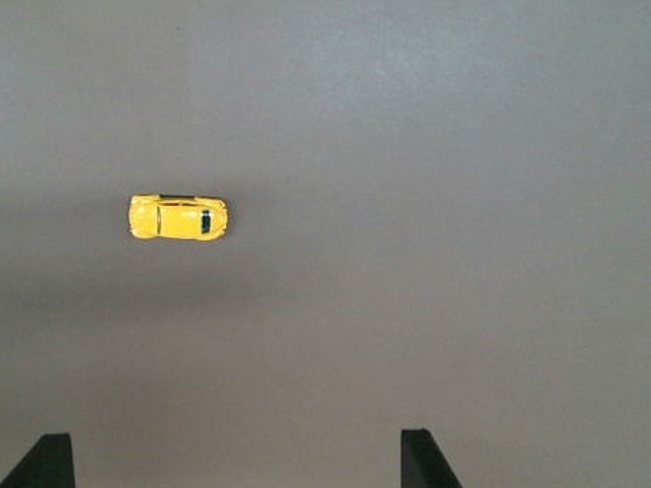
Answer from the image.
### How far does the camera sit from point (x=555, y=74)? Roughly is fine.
about 59 cm

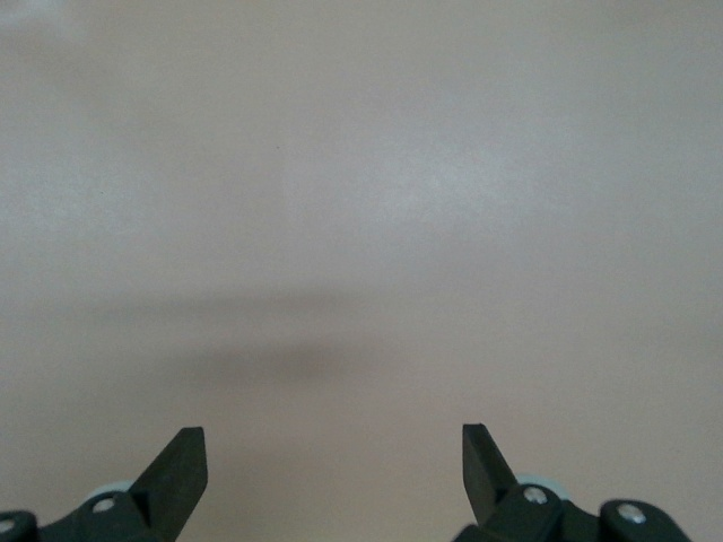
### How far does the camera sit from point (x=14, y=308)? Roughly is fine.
about 60 cm

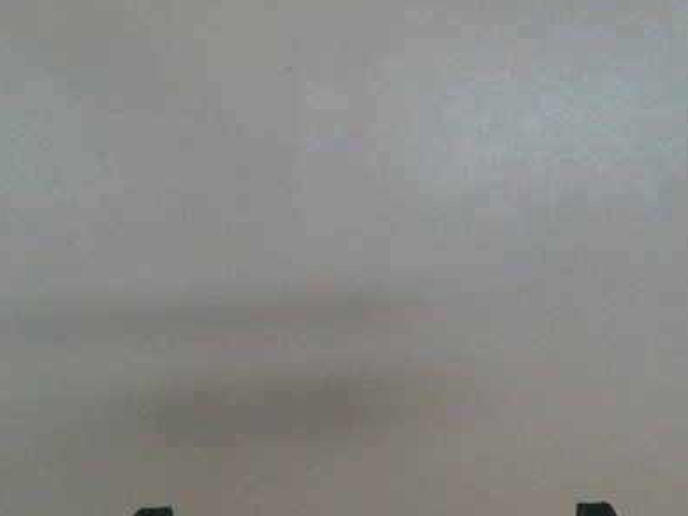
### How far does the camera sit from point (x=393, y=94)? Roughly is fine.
about 58 cm

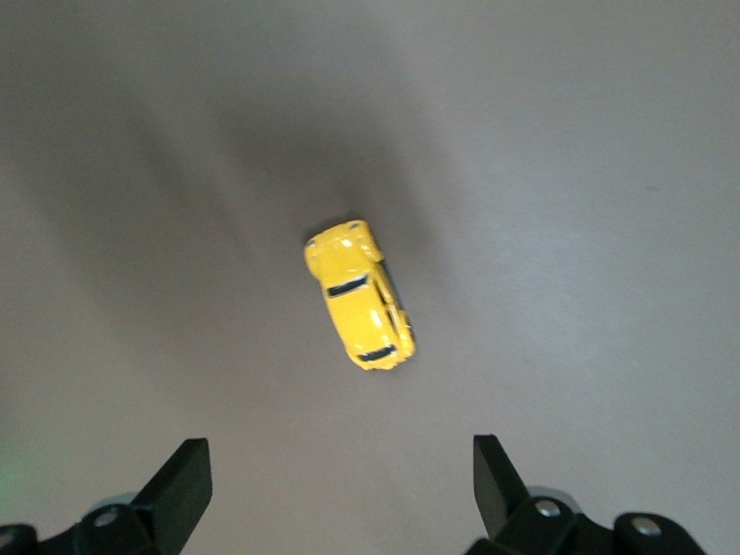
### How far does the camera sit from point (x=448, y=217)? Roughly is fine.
about 30 cm

